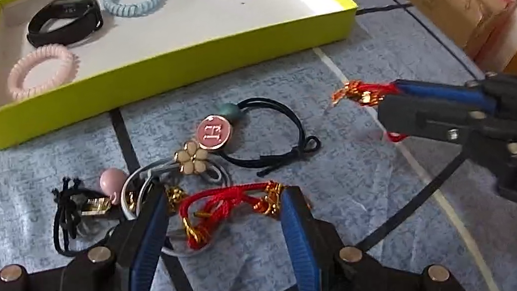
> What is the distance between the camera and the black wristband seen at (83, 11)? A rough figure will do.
23 cm.
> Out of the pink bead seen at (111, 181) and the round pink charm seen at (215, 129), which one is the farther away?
The round pink charm.
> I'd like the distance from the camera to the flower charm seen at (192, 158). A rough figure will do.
15 cm.
